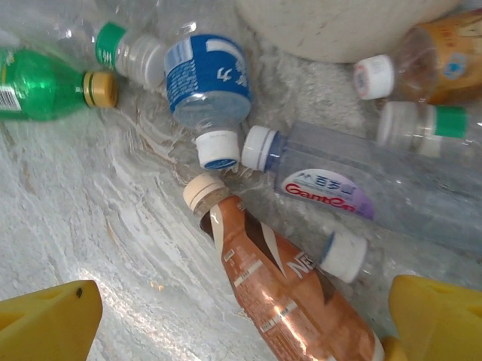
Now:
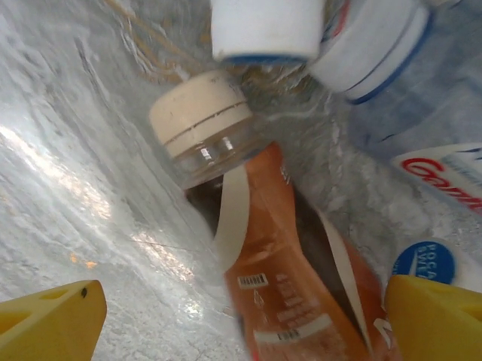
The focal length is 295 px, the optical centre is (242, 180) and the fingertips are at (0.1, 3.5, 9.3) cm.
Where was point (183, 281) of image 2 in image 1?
[211, 293]
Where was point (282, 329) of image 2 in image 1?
[242, 272]
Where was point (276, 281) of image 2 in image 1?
[236, 250]
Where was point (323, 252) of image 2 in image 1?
[258, 234]
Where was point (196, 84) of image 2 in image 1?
[197, 178]
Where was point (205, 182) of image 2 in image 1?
[204, 215]
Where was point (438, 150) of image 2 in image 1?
[290, 177]
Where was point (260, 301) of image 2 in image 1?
[233, 263]
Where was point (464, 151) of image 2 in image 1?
[298, 175]
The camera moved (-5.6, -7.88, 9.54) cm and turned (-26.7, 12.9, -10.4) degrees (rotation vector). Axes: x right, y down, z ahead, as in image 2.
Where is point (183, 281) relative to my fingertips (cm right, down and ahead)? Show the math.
Same point in image 1: (211, 293)
Lens distortion: small
With the camera's turn undone = (211, 293) rotated by (26.7, -12.9, 10.4) degrees = (137, 139)
Parallax in y = 139 − 281 = -142 px
Pixels from centre = 139 − 180 = -41 px
Depth = (focal length × move down − pixels from centre × move ahead) ÷ parallax = (295 × (-7.88) − (-41) × 9.54) ÷ (-142) = (-2324.6 − (-391.14)) ÷ (-142) = -1933.46 ÷ (-142) = 13.6 cm
Right of the camera = (x − centre x) × depth ÷ focal length = (183 − 242) × 13.6 ÷ 295 = -2.7 cm
Down from the camera = (y − centre y) × depth ÷ focal length = (281 − 180) × 13.6 ÷ 295 = 4.7 cm
From the fingertips = (right, down, depth) − fingertips = (-2.7, 4.7, 13.6) − (0.1, 3.5, 9.3) = (-2.8, 1.2, 4.3) cm
Would the fingertips close on that exact spot? no
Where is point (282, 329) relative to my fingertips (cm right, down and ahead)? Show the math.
Same point in image 1: (242, 272)
Lens distortion: small
With the camera's turn undone = (242, 272) rotated by (26.7, -12.9, 10.4) degrees = (171, 124)
Parallax in y = 124 − 329 = -205 px
Pixels from centre = 124 − 180 = -56 px
Depth = (focal length × move down − pixels from centre × move ahead) ÷ parallax = (295 × (-7.88) − (-56) × 9.54) ÷ (-205) = (-2324.6 − (-534.24)) ÷ (-205) = -1790.36 ÷ (-205) = 8.7 cm
Right of the camera = (x − centre x) × depth ÷ focal length = (282 − 242) × 8.7 ÷ 295 = 1.2 cm
Down from the camera = (y − centre y) × depth ÷ focal length = (329 − 180) × 8.7 ÷ 295 = 4.4 cm
From the fingertips = (right, down, depth) − fingertips = (1.2, 4.4, 8.7) − (0.1, 3.5, 9.3) = (1.1, 0.9, -0.6) cm
Would the fingertips close on that exact spot? yes
